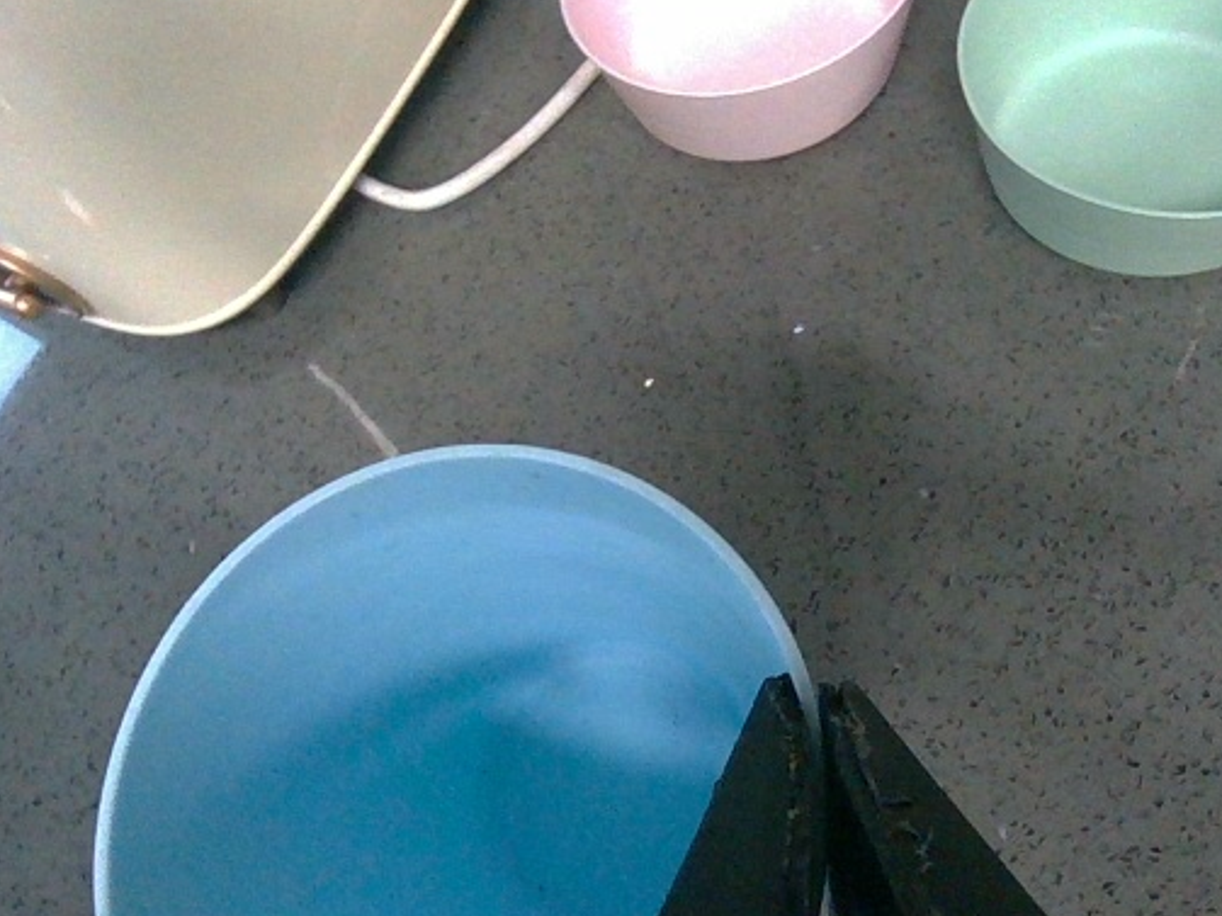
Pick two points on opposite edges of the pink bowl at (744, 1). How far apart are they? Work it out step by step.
True size ≈ 10.4 cm
Edge pixels: (567, 26), (904, 26)
Size in the image = 904 - 567 = 337 px
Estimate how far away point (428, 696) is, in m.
0.150
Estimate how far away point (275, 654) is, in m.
0.124
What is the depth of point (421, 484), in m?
0.119
